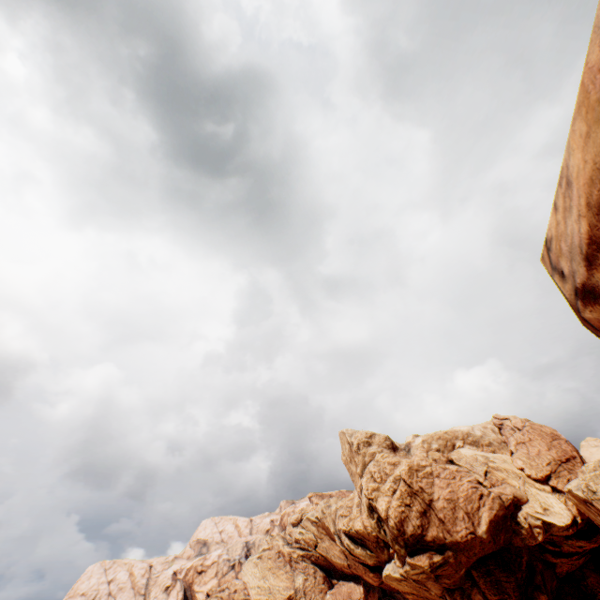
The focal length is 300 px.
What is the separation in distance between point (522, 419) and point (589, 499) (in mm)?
25788

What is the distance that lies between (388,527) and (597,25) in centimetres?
6526

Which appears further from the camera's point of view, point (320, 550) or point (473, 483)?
point (320, 550)

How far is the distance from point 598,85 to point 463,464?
69.5 metres

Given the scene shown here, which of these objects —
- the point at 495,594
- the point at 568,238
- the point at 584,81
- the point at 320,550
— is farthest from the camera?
the point at 320,550

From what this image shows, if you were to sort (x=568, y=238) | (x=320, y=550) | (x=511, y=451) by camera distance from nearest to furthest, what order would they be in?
(x=568, y=238), (x=511, y=451), (x=320, y=550)

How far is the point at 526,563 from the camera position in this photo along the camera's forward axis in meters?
49.4

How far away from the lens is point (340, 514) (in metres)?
72.8

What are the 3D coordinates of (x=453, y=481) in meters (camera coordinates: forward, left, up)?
(51.78, -26.46, -31.31)

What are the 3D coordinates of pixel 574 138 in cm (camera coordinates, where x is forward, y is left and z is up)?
(274, -250, 148)

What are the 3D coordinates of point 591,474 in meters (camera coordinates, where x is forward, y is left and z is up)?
(42.09, -40.84, -24.53)

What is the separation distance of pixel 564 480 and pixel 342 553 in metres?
53.2

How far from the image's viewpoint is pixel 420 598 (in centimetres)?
6316

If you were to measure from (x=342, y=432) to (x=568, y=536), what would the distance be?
42168 mm

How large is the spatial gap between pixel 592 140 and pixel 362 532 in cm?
8429

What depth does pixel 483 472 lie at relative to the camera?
182 feet

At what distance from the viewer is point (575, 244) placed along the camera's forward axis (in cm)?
299

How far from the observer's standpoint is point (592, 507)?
143 feet

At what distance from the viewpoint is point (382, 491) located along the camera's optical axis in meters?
54.2

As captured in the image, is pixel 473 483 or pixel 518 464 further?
pixel 518 464

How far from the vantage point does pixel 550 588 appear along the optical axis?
1976 inches

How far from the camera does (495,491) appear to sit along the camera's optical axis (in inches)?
1988

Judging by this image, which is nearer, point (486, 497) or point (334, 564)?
point (486, 497)
